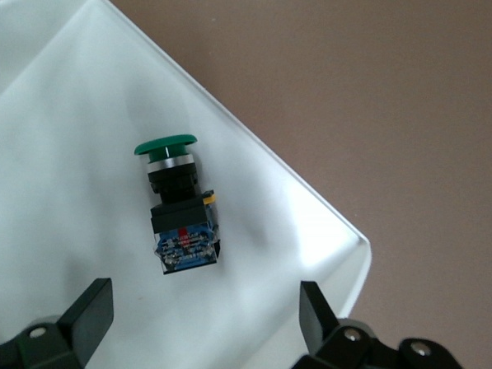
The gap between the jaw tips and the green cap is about 83 millimetres.
